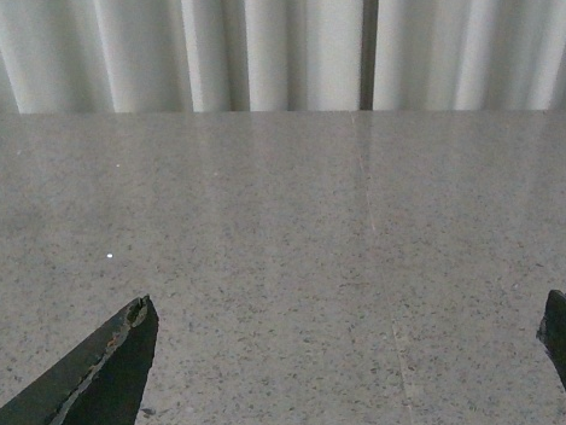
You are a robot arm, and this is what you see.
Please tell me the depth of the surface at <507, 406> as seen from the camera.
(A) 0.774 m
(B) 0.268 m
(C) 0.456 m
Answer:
(B) 0.268 m
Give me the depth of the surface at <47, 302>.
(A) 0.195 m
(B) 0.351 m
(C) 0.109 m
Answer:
(B) 0.351 m
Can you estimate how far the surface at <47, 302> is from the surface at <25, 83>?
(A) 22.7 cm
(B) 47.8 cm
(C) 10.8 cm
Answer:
(B) 47.8 cm
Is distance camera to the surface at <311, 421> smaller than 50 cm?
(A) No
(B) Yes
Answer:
(B) Yes
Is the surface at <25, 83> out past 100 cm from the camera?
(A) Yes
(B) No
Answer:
(B) No
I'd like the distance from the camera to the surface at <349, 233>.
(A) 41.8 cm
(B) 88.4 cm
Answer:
(A) 41.8 cm
